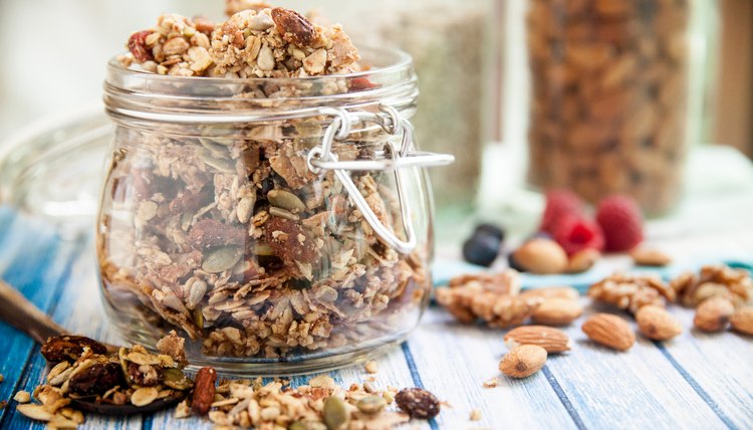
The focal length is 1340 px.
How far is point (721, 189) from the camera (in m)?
0.636
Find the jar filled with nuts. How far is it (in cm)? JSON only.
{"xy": [263, 195], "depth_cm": 39.5}
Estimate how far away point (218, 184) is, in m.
0.395
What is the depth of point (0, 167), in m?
0.545
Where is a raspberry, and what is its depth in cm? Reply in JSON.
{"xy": [620, 223], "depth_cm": 54.5}
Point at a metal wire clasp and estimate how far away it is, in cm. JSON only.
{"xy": [385, 164], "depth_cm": 38.9}
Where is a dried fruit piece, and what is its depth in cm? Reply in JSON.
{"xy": [69, 348], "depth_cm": 41.4}
